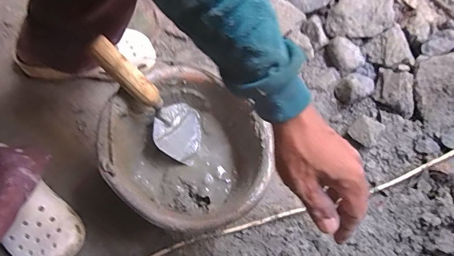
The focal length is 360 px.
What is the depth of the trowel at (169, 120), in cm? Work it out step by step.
Opposite edges: (90, 51), (201, 140)
Actual size ≈ 22.1 cm
Size in the image = sqrt((201 - 90)^2 + (140 - 51)^2) = 142 px
Depth = focal length * actual size / size in the image = 360 * 22.1 / 142 = 56.0 cm
